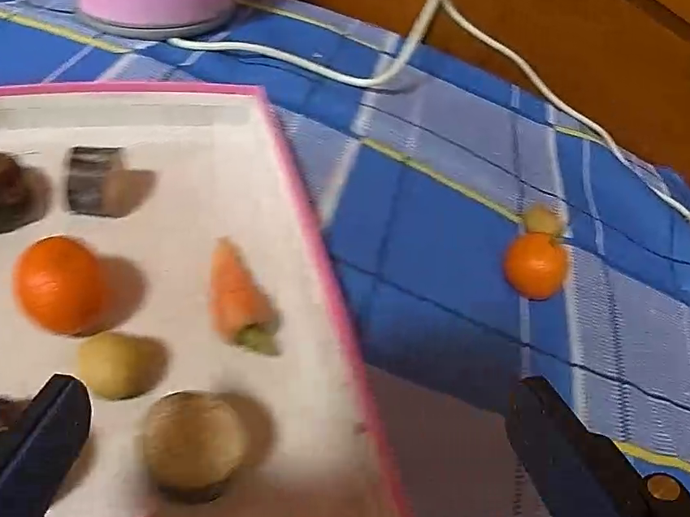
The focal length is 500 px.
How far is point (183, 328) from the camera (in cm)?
20.6
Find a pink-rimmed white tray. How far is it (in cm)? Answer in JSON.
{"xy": [104, 106], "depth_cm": 27.0}
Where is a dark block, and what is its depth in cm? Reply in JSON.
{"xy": [93, 177], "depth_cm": 21.6}
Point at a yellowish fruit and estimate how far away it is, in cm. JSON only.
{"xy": [115, 363], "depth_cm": 16.7}
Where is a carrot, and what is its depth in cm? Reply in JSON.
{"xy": [239, 300], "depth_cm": 20.0}
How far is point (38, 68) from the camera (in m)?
0.315
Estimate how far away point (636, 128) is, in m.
0.471
